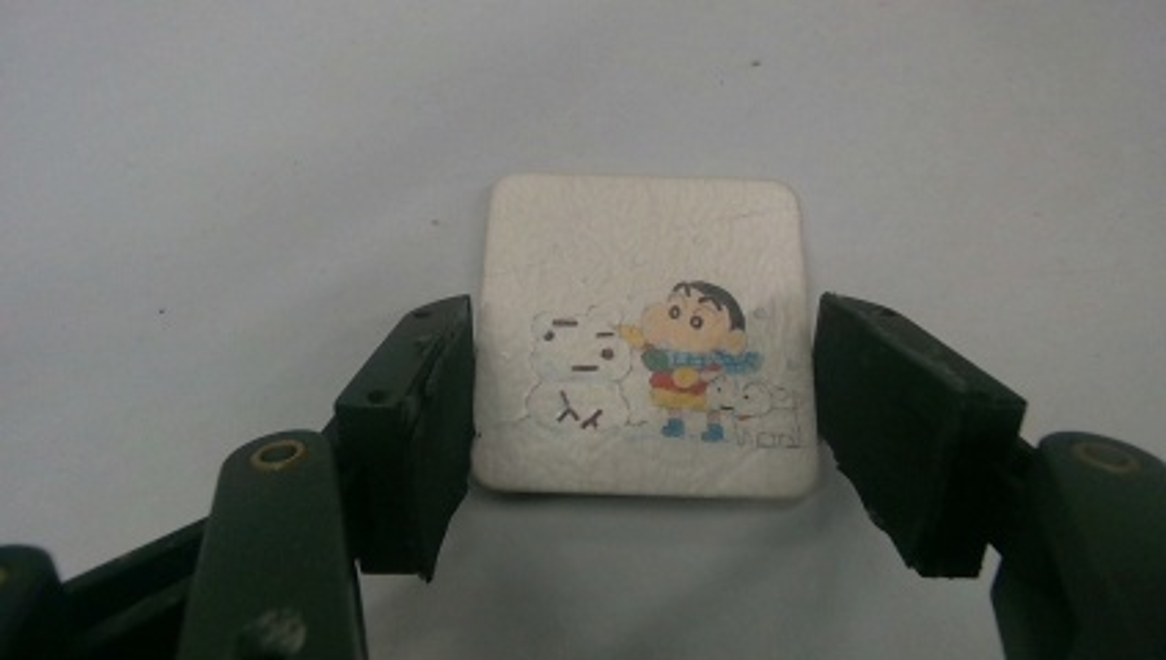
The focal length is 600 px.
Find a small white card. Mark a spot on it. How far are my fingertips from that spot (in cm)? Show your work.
Where the fingertips would meet: at (634, 369), depth ≈ 11.4 cm
Small white card: at (644, 394), depth ≈ 8.9 cm
Forward = object depth - fingertip depth = 8.9 - 11.4 = -2.5 cm
Right of the fingertips ≈ 0.0 cm
Down from the fingertips ≈ 0.2 cm
Straight-line distance = √(forward² + right² + down²) = √((-2.5)² + 0.0² + 0.2²) = 2.5 cm
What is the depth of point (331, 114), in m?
0.125
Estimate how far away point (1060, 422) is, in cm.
10.4
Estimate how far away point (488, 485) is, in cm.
8.7
